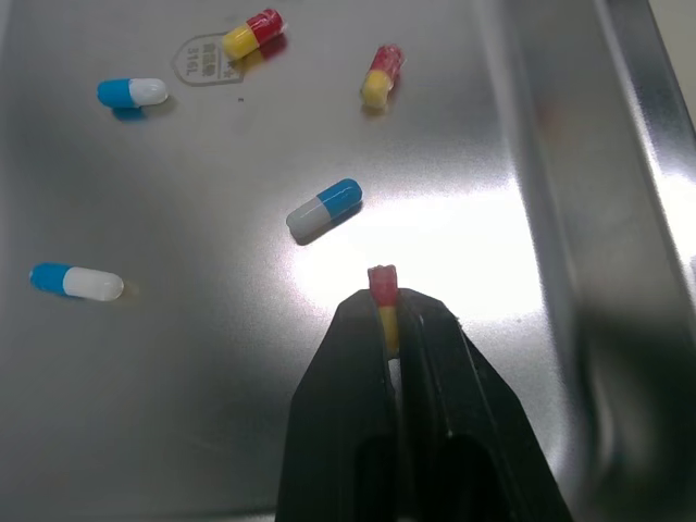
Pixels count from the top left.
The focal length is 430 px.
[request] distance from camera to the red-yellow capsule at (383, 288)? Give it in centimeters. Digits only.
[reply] 10.1
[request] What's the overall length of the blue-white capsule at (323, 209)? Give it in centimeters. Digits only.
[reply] 2.1
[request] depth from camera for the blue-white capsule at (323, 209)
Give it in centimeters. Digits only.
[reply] 10.9
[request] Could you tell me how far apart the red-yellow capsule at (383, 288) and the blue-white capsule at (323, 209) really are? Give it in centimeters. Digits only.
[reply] 2.6
